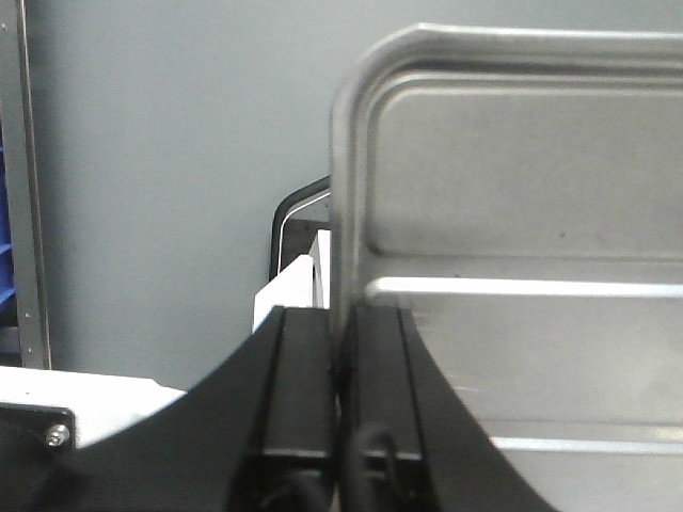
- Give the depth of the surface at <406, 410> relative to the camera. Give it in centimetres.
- ~8.0 centimetres
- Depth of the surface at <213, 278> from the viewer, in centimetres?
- ~104.6 centimetres
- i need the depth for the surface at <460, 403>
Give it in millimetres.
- ~83 millimetres
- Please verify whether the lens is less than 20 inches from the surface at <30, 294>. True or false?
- false
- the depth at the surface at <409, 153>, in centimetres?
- ~10.6 centimetres
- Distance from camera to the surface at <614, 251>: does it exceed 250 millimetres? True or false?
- false
